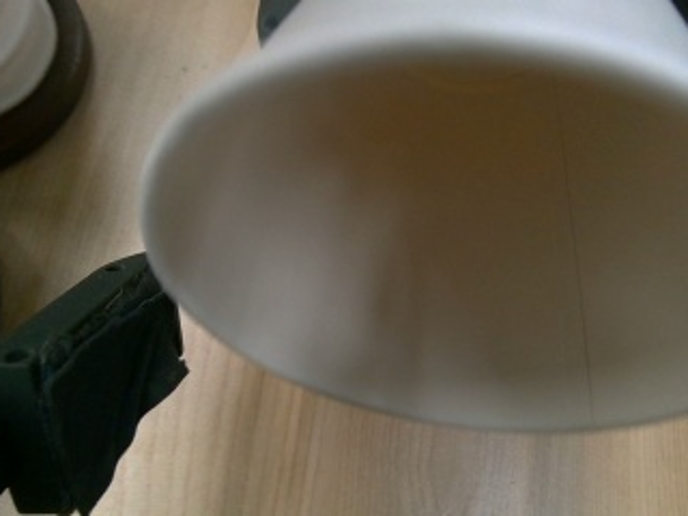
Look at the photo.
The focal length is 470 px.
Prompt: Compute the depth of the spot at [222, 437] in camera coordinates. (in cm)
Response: Depth: 16.0 cm.

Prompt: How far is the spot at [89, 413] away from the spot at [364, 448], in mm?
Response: Close to 120 mm.

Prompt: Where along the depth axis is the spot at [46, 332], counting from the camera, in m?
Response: 0.060 m or so.

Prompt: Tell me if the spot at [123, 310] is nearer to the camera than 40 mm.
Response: No

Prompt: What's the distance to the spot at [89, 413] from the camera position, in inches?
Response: Maybe 2.5 in.

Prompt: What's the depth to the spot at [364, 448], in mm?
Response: About 165 mm from the camera.

